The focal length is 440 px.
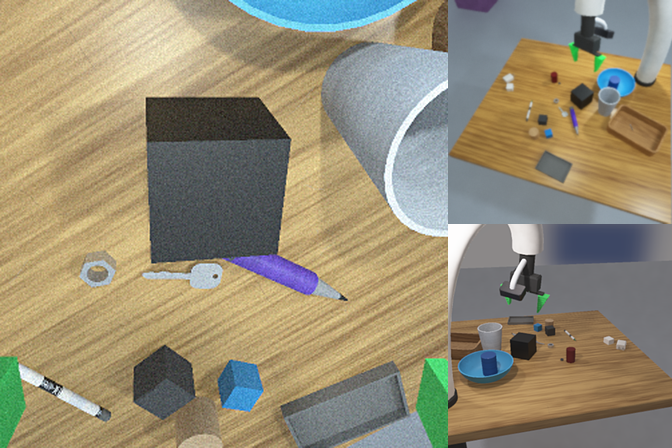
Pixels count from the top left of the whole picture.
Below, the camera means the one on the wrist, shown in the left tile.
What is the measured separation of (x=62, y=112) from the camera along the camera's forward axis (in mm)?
231

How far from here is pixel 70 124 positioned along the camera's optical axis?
0.771 feet

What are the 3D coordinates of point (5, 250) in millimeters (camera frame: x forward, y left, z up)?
(272, 132, -15)

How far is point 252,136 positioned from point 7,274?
0.186m

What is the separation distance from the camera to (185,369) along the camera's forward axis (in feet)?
1.114

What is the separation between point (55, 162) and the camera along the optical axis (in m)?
0.246

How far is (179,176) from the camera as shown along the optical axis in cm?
19.3

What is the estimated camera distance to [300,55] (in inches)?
9.21

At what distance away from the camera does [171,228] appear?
0.207m

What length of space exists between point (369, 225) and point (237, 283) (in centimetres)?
10.1

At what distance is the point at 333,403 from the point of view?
409 mm

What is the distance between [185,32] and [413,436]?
6.033 feet

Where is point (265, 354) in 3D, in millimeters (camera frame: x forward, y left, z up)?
(364, -33, -103)

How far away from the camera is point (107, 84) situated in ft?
0.743

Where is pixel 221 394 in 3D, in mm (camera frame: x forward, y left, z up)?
(357, 2, -129)
